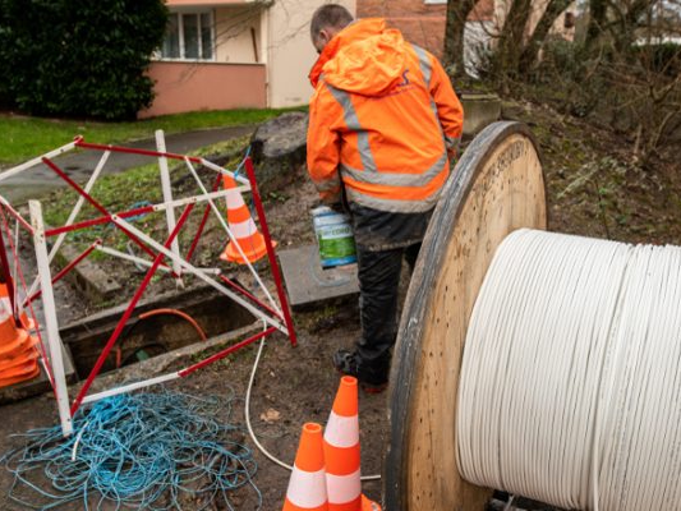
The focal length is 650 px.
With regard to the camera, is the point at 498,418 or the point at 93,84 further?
the point at 93,84

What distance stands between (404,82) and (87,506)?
8.50 ft

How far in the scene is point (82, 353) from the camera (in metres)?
4.99

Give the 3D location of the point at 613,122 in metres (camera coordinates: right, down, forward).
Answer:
(3.59, -1.75, 8.53)

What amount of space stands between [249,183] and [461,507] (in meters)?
2.39

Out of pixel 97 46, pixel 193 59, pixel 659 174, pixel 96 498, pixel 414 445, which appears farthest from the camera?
pixel 193 59

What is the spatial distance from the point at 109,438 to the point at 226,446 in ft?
2.05

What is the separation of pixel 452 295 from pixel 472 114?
5.29 meters

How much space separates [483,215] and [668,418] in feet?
2.96

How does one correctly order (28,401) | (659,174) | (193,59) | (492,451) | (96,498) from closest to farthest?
(492,451)
(96,498)
(28,401)
(659,174)
(193,59)

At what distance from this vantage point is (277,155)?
6867 mm

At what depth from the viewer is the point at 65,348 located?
15.5 feet

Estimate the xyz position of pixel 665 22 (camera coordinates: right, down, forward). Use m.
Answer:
(3.51, -2.52, 7.00)

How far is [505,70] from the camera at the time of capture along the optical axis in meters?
8.75

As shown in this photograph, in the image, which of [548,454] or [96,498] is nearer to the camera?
[548,454]

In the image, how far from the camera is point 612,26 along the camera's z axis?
791cm

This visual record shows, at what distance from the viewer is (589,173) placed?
6921 millimetres

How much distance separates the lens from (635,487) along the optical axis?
2175 mm

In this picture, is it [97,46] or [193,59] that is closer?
[97,46]

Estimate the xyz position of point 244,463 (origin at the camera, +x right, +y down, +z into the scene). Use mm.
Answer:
(-492, 1066, 3366)

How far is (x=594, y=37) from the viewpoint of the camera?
8.55 meters

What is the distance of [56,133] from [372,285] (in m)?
12.7

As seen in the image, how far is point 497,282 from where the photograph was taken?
2428 mm
